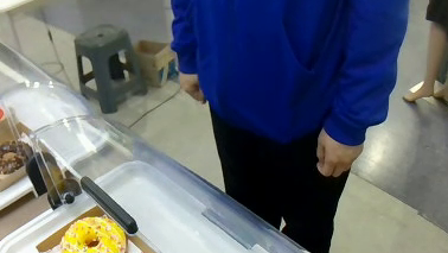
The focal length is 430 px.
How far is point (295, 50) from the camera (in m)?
0.625
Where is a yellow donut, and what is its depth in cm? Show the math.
Location: (94, 244)
Edge pixels: (61, 246), (126, 246)
Size in pixels = 126 − 61 = 65 px
Real size ≈ 9.5 cm
Depth = focal length × real size / size in pixels = 430 × 9.5 / 65 = 62.8 cm
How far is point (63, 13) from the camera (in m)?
3.891
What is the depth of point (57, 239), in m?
0.628
